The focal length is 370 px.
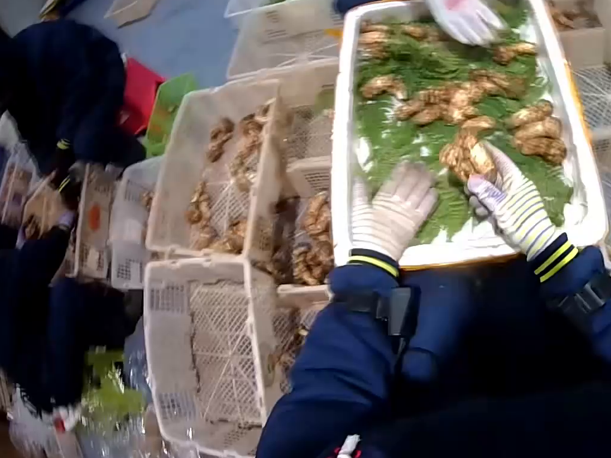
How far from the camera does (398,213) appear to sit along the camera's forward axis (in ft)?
1.794

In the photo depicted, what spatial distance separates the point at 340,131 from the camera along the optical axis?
2.170 feet

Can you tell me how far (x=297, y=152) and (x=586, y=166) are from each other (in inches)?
37.79

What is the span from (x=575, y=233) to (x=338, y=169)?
418 mm

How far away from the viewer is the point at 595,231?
0.430m

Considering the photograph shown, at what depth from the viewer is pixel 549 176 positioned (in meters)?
0.525

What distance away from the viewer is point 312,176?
3.771 ft

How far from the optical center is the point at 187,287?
1.080m

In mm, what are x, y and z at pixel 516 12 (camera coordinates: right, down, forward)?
(430, -472, 592)

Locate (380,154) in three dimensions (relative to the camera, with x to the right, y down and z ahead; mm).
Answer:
(138, -138, 662)

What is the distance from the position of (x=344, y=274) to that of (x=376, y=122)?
1.108ft

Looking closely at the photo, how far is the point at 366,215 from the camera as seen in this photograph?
0.536 meters

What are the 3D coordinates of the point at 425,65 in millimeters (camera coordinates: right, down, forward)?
(228, -329, 652)

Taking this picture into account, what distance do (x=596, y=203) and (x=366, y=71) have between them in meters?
0.522

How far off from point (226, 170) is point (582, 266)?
1005mm

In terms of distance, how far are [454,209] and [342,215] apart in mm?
192

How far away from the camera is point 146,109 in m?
1.566

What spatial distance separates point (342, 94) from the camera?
68.4 centimetres
